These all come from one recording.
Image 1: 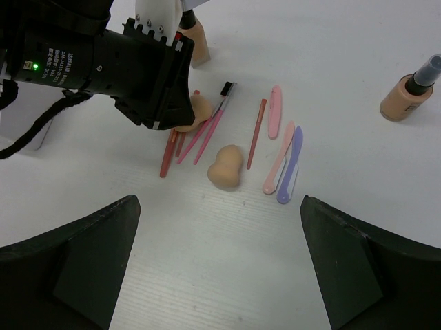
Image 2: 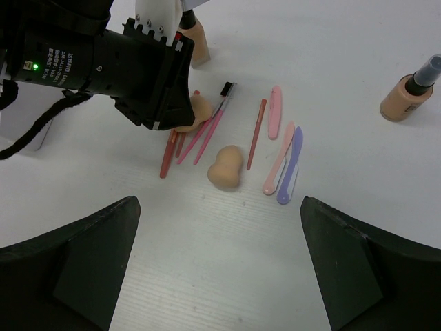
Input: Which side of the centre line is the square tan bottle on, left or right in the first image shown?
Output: Right
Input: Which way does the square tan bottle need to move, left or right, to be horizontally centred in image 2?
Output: Left
